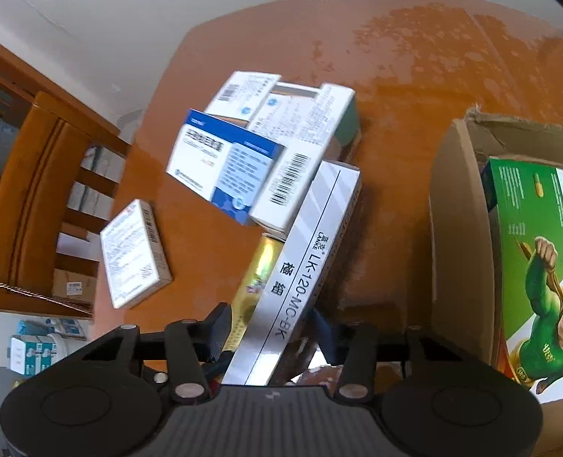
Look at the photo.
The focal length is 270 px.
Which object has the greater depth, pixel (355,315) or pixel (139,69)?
Pixel (139,69)

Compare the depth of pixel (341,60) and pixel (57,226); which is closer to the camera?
Pixel (341,60)

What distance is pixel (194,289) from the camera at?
0.237 metres

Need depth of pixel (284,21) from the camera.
0.327 metres

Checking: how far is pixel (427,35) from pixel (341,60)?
0.126 metres

